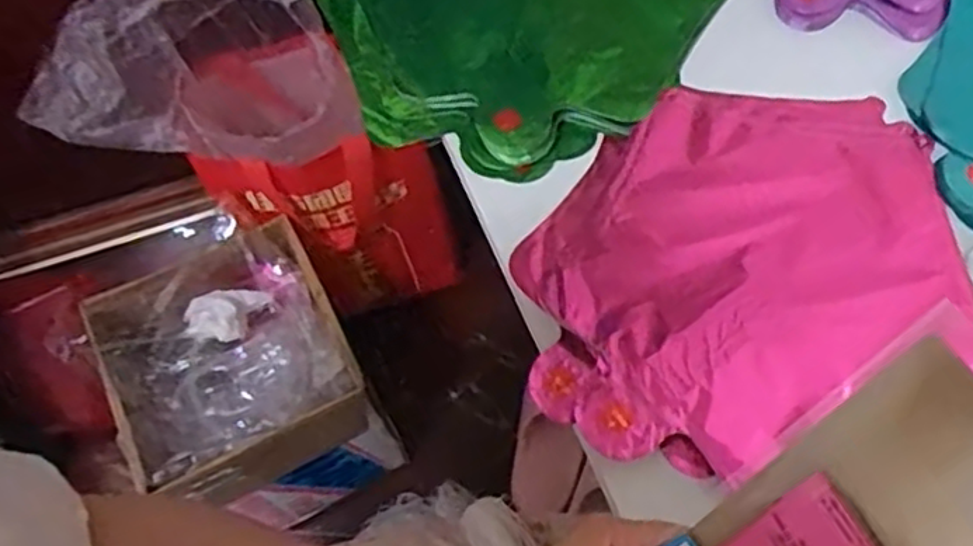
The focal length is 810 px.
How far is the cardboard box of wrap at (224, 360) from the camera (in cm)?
88.6
